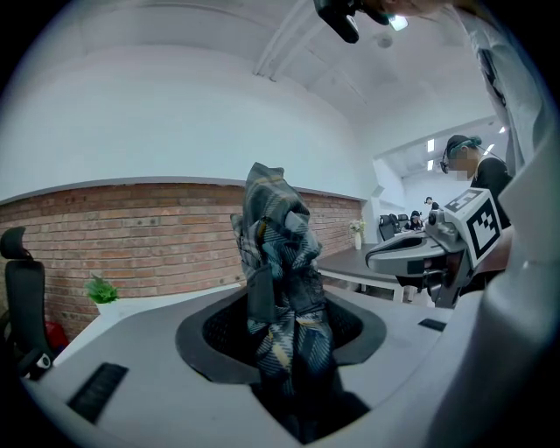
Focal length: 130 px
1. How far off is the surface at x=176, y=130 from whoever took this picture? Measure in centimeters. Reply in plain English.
The depth is 60.0 cm.
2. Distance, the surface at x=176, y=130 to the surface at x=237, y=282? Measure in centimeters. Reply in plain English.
That's roughly 110.5 cm.
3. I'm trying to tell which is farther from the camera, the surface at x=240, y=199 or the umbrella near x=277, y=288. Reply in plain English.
The surface at x=240, y=199 sits farther back.
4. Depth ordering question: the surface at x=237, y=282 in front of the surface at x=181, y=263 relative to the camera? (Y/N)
N
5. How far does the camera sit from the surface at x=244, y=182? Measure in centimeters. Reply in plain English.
Somewhere near 88.0 cm.
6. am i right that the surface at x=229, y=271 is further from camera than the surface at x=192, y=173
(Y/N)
Y
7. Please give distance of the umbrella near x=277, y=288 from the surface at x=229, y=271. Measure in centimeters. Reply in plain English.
Estimated: 91.1 cm.
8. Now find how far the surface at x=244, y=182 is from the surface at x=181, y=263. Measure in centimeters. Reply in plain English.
Estimated: 68.6 cm.
